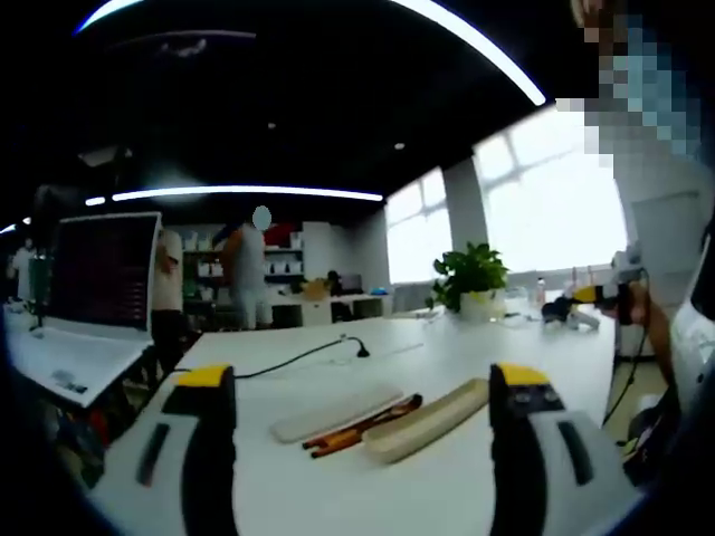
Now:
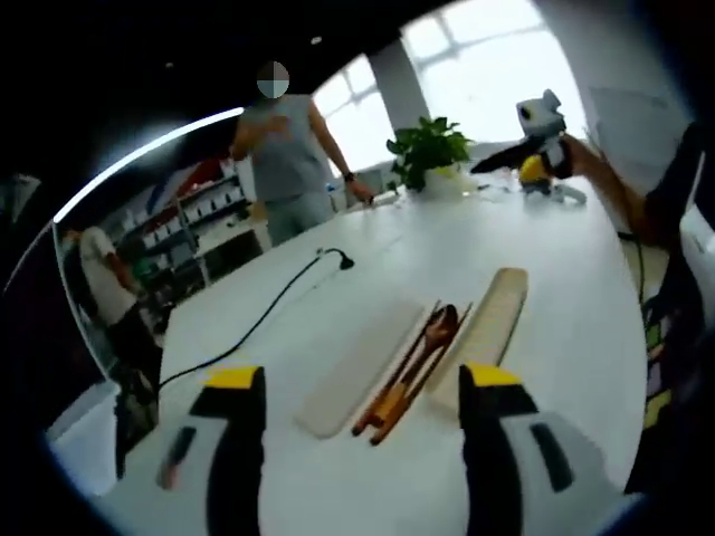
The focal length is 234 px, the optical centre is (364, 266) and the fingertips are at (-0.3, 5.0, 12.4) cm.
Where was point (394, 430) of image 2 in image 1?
[333, 454]
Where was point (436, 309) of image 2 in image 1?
[410, 397]
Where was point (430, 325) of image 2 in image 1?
[398, 404]
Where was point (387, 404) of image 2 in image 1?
[337, 437]
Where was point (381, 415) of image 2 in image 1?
[329, 442]
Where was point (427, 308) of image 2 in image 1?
[405, 395]
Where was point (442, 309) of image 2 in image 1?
[412, 397]
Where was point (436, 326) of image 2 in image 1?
[401, 405]
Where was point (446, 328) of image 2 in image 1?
[407, 408]
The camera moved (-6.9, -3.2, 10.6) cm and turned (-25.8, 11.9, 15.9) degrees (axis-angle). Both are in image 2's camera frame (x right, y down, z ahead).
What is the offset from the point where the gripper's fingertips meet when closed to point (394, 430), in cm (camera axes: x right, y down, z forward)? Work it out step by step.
In image 1: (333, 454)
Lens distortion: too large to triangulate
Estimated depth ≈ 18.1 cm
Right of the camera ≈ 2.9 cm
Down from the camera ≈ 15.6 cm
From the fingertips = (right, down, depth) − fingertips = (2.9, 15.6, 18.1) − (-0.3, 5.0, 12.4) = (3.2, 10.6, 5.7) cm
Is that point where the fingertips would close? no
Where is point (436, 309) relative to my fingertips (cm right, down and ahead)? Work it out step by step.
In image 1: (410, 397)
Lens distortion: too large to triangulate
Estimated depth ≈ 32.5 cm
Right of the camera ≈ 10.5 cm
Down from the camera ≈ 6.4 cm
From the fingertips = (right, down, depth) − fingertips = (10.5, 6.4, 32.5) − (-0.3, 5.0, 12.4) = (10.8, 1.4, 20.1) cm
Is that point where the fingertips would close? no
